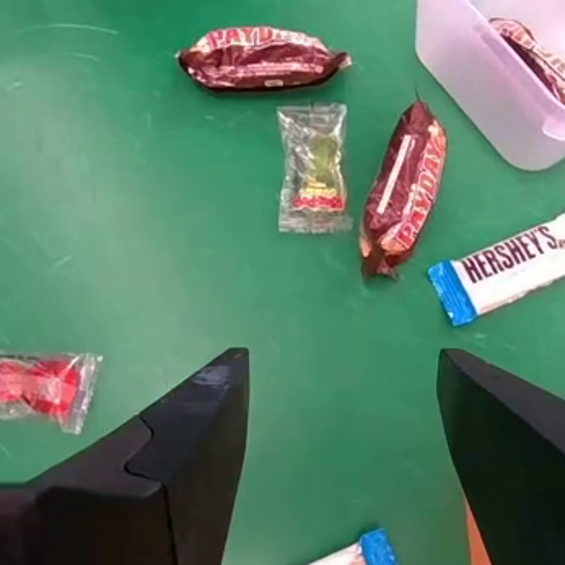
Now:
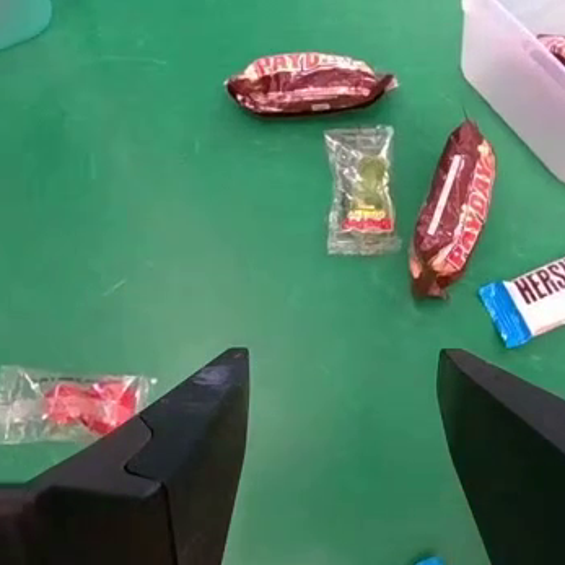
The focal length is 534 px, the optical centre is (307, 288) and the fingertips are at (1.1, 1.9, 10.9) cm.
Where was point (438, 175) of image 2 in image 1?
[389, 154]
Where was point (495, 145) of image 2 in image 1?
[445, 126]
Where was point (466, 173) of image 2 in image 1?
[416, 153]
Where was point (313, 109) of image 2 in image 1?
[266, 85]
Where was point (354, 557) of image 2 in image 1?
[305, 531]
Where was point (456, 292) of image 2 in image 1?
[405, 271]
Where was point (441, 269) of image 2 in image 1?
[390, 248]
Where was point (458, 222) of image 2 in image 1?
[407, 201]
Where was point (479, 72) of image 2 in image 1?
[432, 53]
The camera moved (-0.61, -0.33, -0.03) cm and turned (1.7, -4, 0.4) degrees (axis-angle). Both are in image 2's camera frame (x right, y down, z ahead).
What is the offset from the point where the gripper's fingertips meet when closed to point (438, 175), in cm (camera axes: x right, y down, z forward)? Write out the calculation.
Match in image 1: (389, 154)
Lens distortion: small
Without the rotation = (389, 154) rotated by (-1.7, 4, -0.4) degrees = (426, 168)
Disparity in x = 426 − 438 = -12 px
Pixels from centre = 426 − 307 = 119 px
Depth = (focal length × move right − pixels from centre × move ahead) / disparity = (534 × (-0.61) − 119 × (-0.03)) / (-12) = (-325.74 − (-3.57)) / (-12) = -322.17 / (-12) = 26.8 cm
Right of the camera = (x − centre x) × depth / focal length = (438 − 307) × 26.8 / 534 = 6.6 cm
Down from the camera = (y − centre y) × depth / focal length = (175 − 288) × 26.8 / 534 = -5.7 cm
From the fingertips = (right, down, depth) − fingertips = (6.6, -5.7, 26.8) − (1.1, 1.9, 10.9) = (5.5, -7.6, 15.9) cm
Between the fingers? no
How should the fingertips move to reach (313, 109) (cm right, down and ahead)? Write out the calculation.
Match in image 1: (266, 85)
Lens distortion: small
Without the rotation = (266, 85) rotated by (-1.7, 4, -0.4) degrees = (302, 104)
Disparity in x = 302 − 313 = -11 px
Pixels from centre = 302 − 307 = -5 px
Depth = (focal length × move right − pixels from centre × move ahead) / disparity = (534 × (-0.61) − (-5) × (-0.03)) / (-11) = (-325.74 − 0.15) / (-11) = -325.89 / (-11) = 29.6 cm
Right of the camera = (x − centre x) × depth / focal length = (313 − 307) × 29.6 / 534 = 0.3 cm
Down from the camera = (y − centre y) × depth / focal length = (109 − 288) × 29.6 / 534 = -9.9 cm
From the fingertips = (right, down, depth) − fingertips = (0.3, -9.9, 29.6) − (1.1, 1.9, 10.9) = (-0.8, -11.8, 18.7) cm
Between the fingers? no
